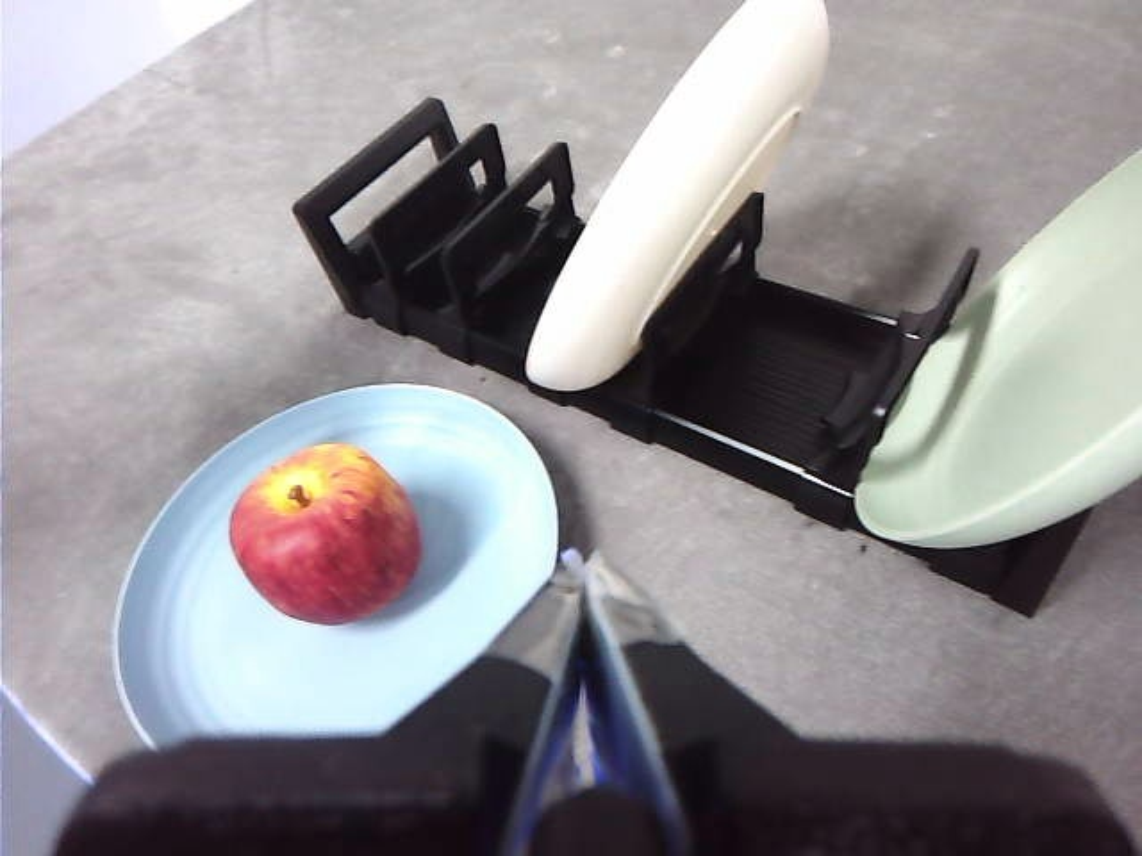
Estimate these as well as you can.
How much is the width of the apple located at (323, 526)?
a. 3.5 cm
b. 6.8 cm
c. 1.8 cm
b.
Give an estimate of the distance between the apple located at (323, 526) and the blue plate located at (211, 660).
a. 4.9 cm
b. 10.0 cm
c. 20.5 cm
b.
